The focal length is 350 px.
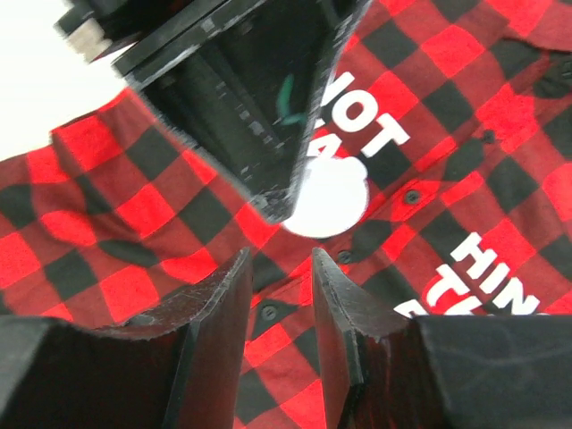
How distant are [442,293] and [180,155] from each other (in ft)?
0.840

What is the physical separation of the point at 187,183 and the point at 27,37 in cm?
21.3

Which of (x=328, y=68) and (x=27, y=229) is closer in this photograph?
(x=328, y=68)

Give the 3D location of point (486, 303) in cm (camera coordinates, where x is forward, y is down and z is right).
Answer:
(28.1, 7.3, 15.6)

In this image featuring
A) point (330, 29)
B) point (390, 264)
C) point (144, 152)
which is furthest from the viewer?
point (144, 152)

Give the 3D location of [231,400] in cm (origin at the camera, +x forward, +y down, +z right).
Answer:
(10.8, 5.8, -1.9)

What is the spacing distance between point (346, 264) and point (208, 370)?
0.219m

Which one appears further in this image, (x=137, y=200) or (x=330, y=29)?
(x=137, y=200)

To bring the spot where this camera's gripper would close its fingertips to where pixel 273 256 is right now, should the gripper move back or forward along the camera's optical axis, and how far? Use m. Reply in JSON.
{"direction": "forward", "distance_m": 0.151}

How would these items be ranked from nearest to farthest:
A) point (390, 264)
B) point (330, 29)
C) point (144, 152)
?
point (330, 29)
point (390, 264)
point (144, 152)

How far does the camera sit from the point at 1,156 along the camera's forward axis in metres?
0.325

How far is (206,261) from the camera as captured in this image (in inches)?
11.94

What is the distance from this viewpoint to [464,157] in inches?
11.61

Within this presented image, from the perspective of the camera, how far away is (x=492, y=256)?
293 mm

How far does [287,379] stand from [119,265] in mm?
178

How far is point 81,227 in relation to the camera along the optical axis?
29.6 centimetres

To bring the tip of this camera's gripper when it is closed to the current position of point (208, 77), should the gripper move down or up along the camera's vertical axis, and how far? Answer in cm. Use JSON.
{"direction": "up", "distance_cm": 6.2}

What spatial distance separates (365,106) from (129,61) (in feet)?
0.797

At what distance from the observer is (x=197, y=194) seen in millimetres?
312

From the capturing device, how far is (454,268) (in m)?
0.289

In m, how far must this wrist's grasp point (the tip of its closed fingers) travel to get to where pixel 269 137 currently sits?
0.051

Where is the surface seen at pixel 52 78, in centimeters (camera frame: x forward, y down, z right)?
(32.7, -12.7, -22.7)

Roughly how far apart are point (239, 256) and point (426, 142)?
0.230 m

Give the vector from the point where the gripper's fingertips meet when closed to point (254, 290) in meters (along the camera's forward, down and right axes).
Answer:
(0.149, 0.047, -0.027)

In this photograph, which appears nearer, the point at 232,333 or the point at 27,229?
the point at 232,333

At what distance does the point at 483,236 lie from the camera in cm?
29.7

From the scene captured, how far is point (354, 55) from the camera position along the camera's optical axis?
0.310 m
